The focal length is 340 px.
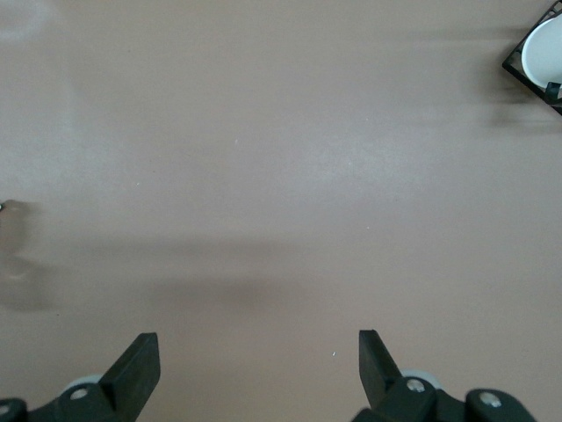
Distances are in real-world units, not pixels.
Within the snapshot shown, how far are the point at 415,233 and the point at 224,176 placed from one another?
33.8 centimetres

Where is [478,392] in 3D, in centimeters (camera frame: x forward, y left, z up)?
(10.1, -5.8, -5.4)

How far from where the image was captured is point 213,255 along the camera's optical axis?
59.2 centimetres

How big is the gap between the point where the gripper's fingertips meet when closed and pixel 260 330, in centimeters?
45.5

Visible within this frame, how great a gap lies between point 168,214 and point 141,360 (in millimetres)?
488

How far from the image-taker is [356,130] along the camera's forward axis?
1.861 ft

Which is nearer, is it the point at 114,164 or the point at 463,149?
the point at 463,149

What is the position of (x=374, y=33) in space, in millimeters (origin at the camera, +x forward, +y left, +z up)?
(558, -151, 295)

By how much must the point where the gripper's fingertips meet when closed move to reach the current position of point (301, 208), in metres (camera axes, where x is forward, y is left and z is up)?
(0.415, -0.042, 0.066)

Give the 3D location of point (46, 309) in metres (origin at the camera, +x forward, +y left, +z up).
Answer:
(0.614, 0.431, -0.176)

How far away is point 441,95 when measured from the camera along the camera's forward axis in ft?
1.824

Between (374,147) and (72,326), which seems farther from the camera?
(72,326)

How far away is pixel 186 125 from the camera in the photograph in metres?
0.583

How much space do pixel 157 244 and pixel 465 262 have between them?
529mm

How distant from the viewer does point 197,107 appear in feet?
1.906

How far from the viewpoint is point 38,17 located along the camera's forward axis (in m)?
0.589

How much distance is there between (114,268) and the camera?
1.981ft

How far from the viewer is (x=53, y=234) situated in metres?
0.607

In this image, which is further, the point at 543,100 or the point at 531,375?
the point at 531,375

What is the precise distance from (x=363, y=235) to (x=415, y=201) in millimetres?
102

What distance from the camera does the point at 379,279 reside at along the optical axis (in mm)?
577

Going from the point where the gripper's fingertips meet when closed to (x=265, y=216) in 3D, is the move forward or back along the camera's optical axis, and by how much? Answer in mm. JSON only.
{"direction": "forward", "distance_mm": 419}

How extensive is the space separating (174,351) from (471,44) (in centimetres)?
72.6

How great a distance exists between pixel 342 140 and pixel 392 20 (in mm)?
211

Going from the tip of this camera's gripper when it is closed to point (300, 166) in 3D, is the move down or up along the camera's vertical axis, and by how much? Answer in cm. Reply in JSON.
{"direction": "up", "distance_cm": 13.7}
